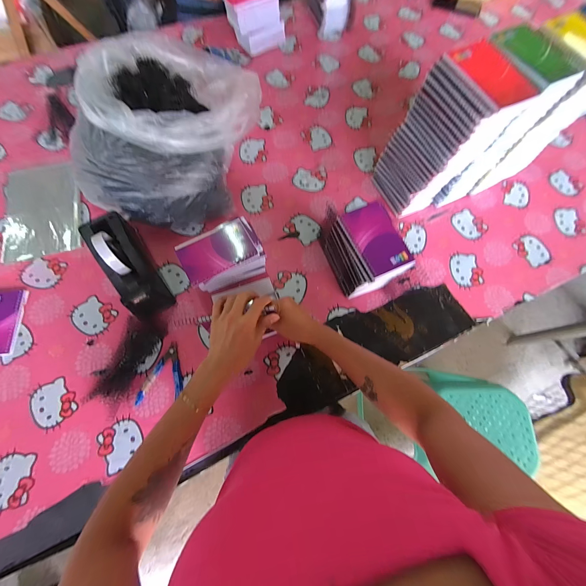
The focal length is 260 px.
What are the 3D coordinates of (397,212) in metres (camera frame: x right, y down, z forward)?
(0.259, -0.199, 0.642)

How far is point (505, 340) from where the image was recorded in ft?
4.885

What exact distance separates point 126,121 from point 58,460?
602 millimetres

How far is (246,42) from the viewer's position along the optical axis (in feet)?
2.631

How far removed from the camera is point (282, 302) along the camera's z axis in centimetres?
46.4

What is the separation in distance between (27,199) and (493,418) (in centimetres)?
139.8

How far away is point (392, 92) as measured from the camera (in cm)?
79.5

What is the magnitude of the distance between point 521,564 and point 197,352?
498 millimetres

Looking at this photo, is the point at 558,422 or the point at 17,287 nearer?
the point at 17,287

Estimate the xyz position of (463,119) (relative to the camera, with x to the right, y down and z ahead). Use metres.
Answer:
(0.266, -0.272, 0.406)

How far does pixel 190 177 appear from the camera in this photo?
54.0cm

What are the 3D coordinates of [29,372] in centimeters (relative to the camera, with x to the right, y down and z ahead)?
(-51.5, 15.5, 50.8)

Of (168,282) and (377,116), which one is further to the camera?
(377,116)

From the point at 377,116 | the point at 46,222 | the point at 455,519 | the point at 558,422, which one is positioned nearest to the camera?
the point at 455,519

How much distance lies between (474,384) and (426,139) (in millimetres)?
737

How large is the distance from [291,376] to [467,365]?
1.412 metres

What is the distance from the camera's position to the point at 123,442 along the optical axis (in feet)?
1.542

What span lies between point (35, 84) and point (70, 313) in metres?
0.736

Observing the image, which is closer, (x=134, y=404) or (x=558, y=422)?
(x=134, y=404)

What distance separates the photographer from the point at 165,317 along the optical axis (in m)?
0.539

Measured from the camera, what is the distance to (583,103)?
536 millimetres

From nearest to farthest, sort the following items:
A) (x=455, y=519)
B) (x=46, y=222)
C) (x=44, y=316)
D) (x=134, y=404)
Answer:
(x=455, y=519) < (x=134, y=404) < (x=44, y=316) < (x=46, y=222)

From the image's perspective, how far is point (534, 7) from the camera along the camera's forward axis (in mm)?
1008
